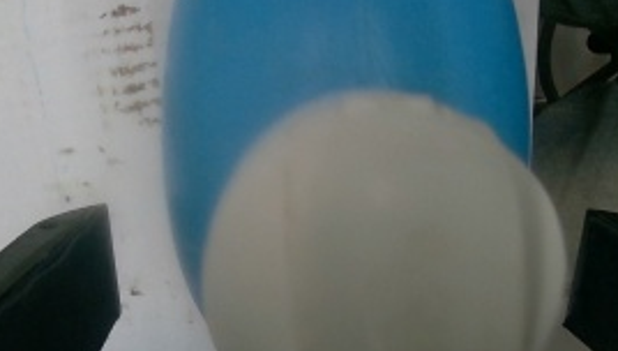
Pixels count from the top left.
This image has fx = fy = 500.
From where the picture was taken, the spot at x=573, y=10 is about 0.44 m away.
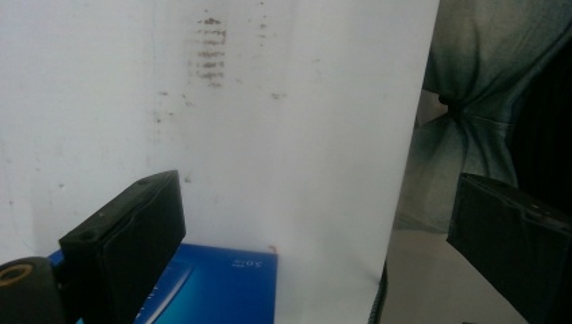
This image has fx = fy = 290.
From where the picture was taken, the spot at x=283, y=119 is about 0.34 m away.
